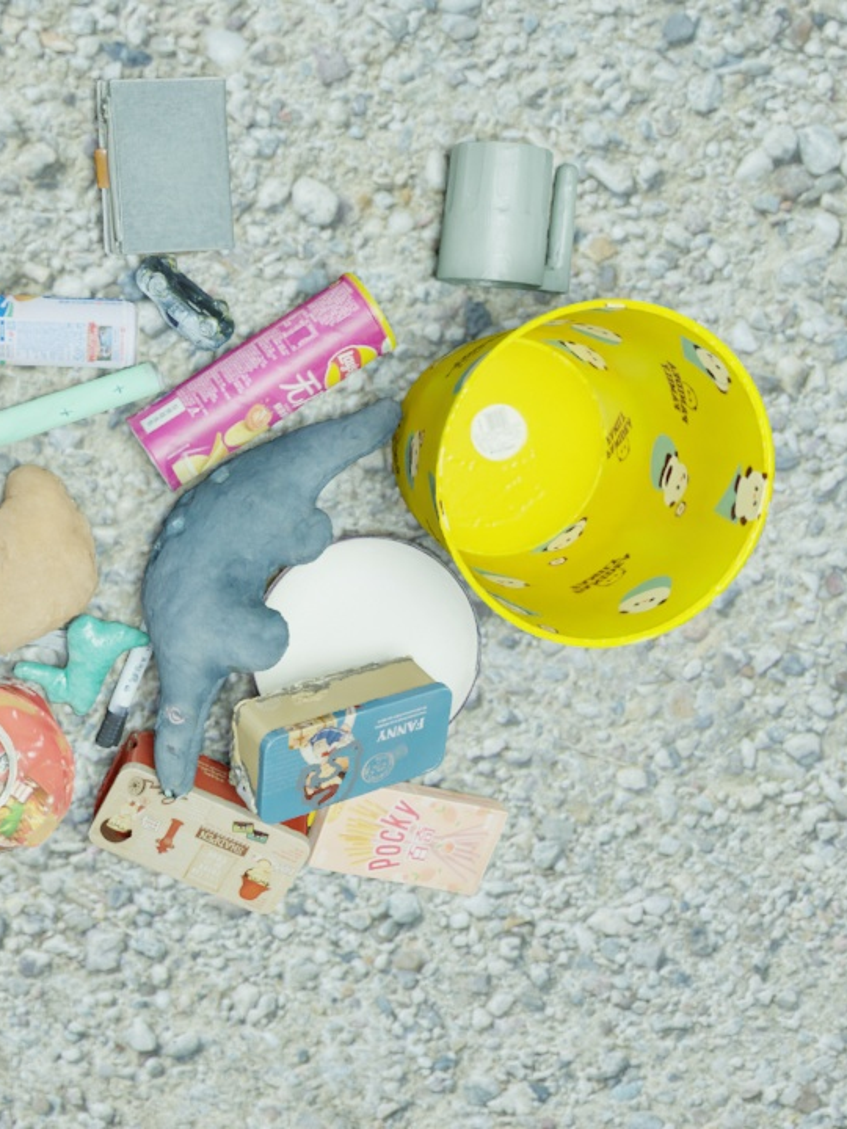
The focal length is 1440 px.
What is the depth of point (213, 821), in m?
1.14
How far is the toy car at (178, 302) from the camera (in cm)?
112.4
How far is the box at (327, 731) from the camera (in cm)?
111.1
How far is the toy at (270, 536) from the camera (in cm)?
112.5
